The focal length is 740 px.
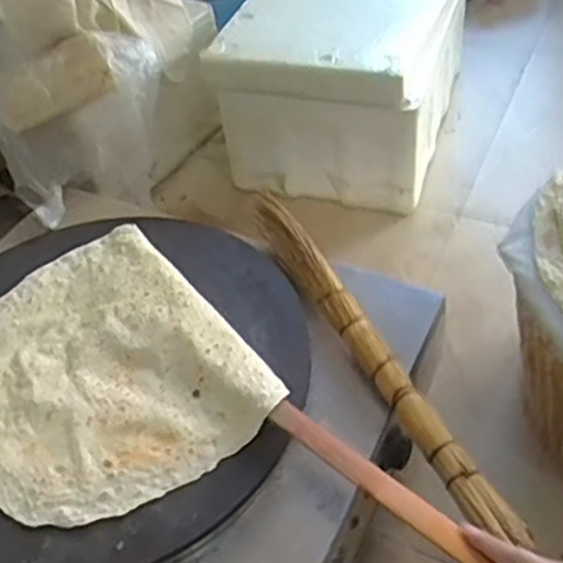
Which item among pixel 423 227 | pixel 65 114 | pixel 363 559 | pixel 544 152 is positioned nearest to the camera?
pixel 363 559

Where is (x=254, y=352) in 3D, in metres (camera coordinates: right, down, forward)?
(-0.031, 0.080, 0.851)

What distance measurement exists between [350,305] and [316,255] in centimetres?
9.8

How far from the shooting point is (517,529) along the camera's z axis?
710 mm

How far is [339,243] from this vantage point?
1.32 m

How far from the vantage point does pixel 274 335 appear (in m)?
0.87

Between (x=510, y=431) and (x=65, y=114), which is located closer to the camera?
(x=510, y=431)

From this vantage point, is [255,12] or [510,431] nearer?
[510,431]

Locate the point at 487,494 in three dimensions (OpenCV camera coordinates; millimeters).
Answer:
(198, 205, 729)

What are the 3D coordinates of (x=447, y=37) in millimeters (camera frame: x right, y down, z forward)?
(348, -510, 1529)

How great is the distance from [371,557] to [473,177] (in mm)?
786

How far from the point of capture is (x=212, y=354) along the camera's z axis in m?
0.84

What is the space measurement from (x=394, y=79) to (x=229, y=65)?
0.27 meters

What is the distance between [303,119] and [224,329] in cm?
51.6

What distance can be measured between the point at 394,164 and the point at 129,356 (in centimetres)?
59.9

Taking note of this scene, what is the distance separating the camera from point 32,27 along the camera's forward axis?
1.22 metres

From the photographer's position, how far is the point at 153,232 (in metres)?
1.03

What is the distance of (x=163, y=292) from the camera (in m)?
0.92

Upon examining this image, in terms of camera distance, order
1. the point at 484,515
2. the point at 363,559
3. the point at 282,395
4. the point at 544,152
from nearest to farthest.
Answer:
1. the point at 484,515
2. the point at 282,395
3. the point at 363,559
4. the point at 544,152

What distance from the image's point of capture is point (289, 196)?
138.6cm

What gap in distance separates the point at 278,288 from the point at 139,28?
0.65 m

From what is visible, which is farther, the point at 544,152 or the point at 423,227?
the point at 544,152

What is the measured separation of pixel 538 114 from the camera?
1.55 metres
